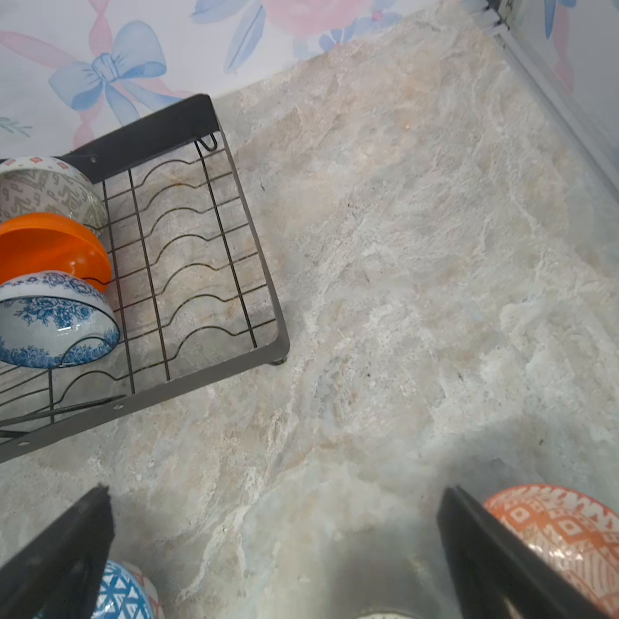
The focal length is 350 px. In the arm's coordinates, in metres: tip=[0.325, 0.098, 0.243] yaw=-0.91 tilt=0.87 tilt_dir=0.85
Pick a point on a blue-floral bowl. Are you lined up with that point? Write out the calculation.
Blue-floral bowl: pixel (46, 323)
Spot straight below the gripper: (328, 473)
Gap right in the picture ≈ -0.282 m
Gap up in the picture ≈ 0.137 m
Picture right, in the arm's axes = (cos(yaw), sin(yaw)) = (cos(-0.91), sin(-0.91)) = (0.614, -0.790)
Picture up, in the arm's axes = (-sin(yaw), cos(yaw)) = (0.790, 0.614)
Move = gap right · picture right + gap up · picture up = -0.282 · (0.614, -0.790) + 0.137 · (0.790, 0.614) = (-0.065, 0.307) m
Target = tip + move = (0.325, 0.098) + (-0.065, 0.307) = (0.260, 0.405) m
Length of the move = √((-0.065)² + 0.307²) = 0.314 m
Lined up (within 0.02 m)? 0.314 ≥ 0.02, so no
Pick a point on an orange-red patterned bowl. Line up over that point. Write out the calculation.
Orange-red patterned bowl: pixel (579, 536)
Spot straight below the gripper: (328, 473)
Gap right in the picture ≈ 0.171 m
Gap up in the picture ≈ -0.037 m
Picture right, in the arm's axes = (cos(yaw), sin(yaw)) = (cos(-0.91), sin(-0.91)) = (0.614, -0.790)
Picture up, in the arm's axes = (-sin(yaw), cos(yaw)) = (0.790, 0.614)
Move = gap right · picture right + gap up · picture up = 0.171 · (0.614, -0.790) + (-0.037) · (0.790, 0.614) = (0.076, -0.158) m
Target = tip + move = (0.325, 0.098) + (0.076, -0.158) = (0.401, -0.060) m
Length of the move = √(0.076² + (-0.158)²) = 0.175 m
Lined up before moving (within 0.02 m)? 0.175 ≥ 0.02, so no
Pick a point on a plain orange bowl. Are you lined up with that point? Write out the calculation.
Plain orange bowl: pixel (39, 241)
Spot straight below the gripper: (328, 473)
Gap right in the picture ≈ -0.277 m
Gap up in the picture ≈ 0.209 m
Picture right, in the arm's axes = (cos(yaw), sin(yaw)) = (cos(-0.91), sin(-0.91)) = (0.614, -0.790)
Picture up, in the arm's axes = (-sin(yaw), cos(yaw)) = (0.790, 0.614)
Move = gap right · picture right + gap up · picture up = -0.277 · (0.614, -0.790) + 0.209 · (0.790, 0.614) = (-0.005, 0.347) m
Target = tip + move = (0.325, 0.098) + (-0.005, 0.347) = (0.320, 0.445) m
Length of the move = √((-0.005)² + 0.347²) = 0.347 m
Lined up (within 0.02 m)? 0.347 ≥ 0.02, so no
